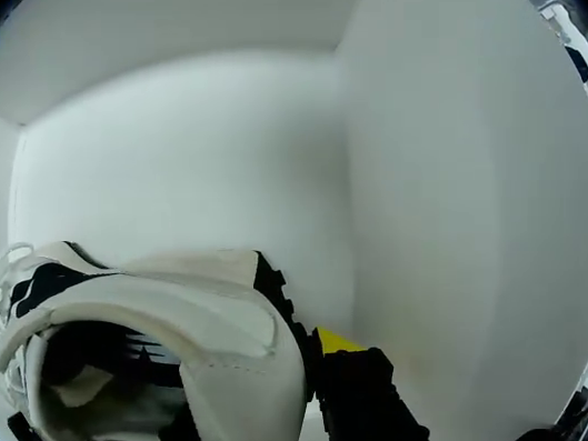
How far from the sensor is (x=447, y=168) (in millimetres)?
66

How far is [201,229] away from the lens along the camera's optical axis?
0.14 m

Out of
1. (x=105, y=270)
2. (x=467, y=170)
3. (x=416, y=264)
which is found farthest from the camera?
(x=105, y=270)

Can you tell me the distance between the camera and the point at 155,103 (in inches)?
5.43

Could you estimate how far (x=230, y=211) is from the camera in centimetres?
14.0

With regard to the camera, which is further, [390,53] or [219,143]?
[219,143]

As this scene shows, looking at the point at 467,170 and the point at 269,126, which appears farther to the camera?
the point at 269,126

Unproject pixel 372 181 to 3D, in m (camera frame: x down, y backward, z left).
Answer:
(-0.022, -0.121, -0.043)

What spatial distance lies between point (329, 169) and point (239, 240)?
0.07 meters

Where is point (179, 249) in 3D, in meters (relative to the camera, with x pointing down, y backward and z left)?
(0.017, -0.135, 0.072)

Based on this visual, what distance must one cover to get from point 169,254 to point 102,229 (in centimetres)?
6.2

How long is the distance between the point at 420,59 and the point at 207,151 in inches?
5.11

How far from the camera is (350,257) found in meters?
0.15

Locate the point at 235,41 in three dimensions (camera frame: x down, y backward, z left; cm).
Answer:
(-13.6, -13.5, 4.4)

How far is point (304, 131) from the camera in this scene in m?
0.15

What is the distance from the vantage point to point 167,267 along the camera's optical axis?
0.419 ft

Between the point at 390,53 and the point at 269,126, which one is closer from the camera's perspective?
the point at 390,53

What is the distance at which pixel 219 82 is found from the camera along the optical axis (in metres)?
0.14

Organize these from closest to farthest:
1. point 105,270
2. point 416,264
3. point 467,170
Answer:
point 467,170 < point 416,264 < point 105,270

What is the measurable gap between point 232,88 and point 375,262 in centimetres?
14.8

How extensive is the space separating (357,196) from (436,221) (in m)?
0.07

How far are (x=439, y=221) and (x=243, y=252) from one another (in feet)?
0.35

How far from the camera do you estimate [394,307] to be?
99 millimetres
